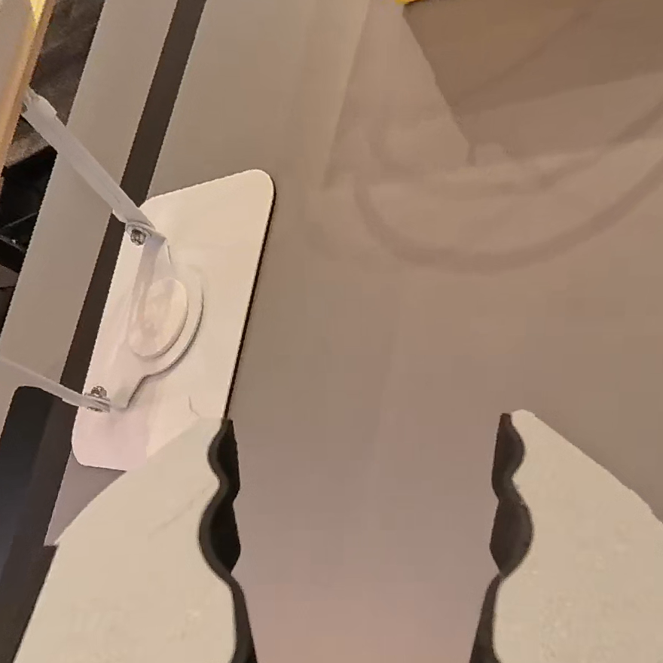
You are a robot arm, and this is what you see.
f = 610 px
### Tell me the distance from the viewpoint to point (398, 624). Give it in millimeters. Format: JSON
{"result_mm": 271}

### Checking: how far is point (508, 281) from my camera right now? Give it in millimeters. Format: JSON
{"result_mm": 317}

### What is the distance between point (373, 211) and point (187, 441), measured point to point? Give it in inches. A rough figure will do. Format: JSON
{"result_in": 12}

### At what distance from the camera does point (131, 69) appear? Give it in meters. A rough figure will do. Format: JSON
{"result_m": 0.67}

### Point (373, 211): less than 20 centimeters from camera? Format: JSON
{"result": false}

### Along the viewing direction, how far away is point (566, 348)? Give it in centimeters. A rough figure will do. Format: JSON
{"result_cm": 28}

